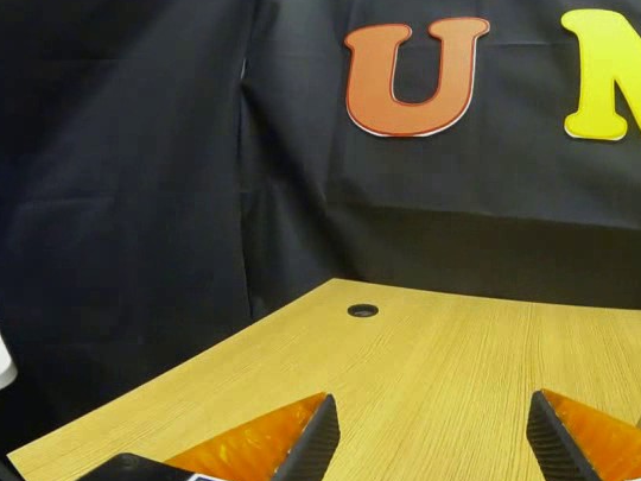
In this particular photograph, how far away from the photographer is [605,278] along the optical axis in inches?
20.41

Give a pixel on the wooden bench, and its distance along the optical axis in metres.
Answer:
(442, 347), 0.478 metres

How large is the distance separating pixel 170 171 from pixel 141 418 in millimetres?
542

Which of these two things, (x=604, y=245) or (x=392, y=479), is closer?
(x=392, y=479)

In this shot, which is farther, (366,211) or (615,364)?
(366,211)

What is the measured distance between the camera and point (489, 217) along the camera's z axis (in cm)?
61.9

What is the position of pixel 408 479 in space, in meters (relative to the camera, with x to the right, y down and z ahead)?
(0.055, 0.221, 0.248)

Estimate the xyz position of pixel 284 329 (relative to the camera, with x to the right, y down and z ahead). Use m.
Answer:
(-0.060, 0.151, 0.568)

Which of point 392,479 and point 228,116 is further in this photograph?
point 228,116

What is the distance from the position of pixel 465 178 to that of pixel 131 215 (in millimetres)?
641

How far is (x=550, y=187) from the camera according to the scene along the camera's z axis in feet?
1.817

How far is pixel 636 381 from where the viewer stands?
302mm

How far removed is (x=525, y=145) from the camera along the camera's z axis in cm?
57.0

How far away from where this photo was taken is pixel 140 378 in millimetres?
703

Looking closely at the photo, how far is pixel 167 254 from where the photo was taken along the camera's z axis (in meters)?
0.742

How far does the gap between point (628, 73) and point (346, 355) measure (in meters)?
0.698

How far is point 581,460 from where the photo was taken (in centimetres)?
7.1

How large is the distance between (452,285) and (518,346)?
24.6 cm
